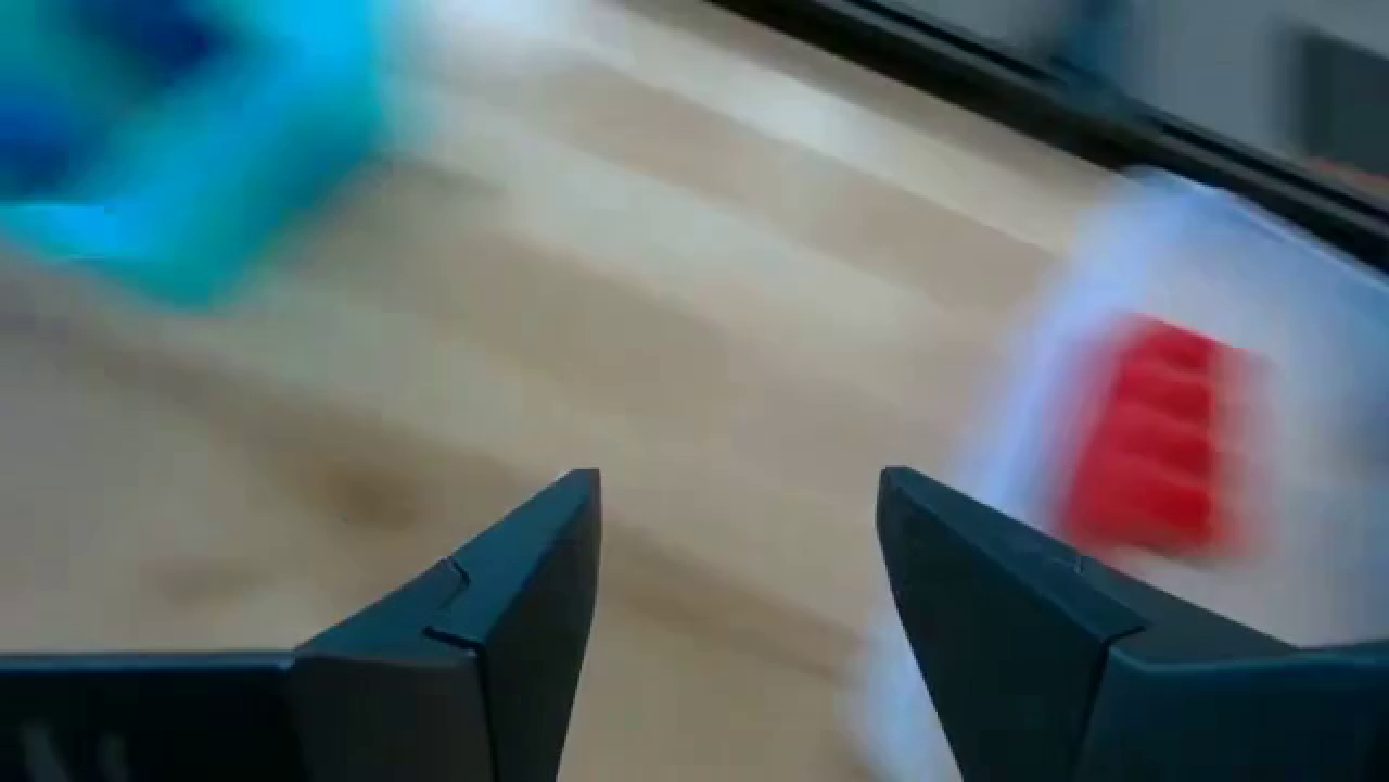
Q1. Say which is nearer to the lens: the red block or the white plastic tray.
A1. The red block.

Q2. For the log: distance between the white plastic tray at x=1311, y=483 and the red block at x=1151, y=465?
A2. 100mm.

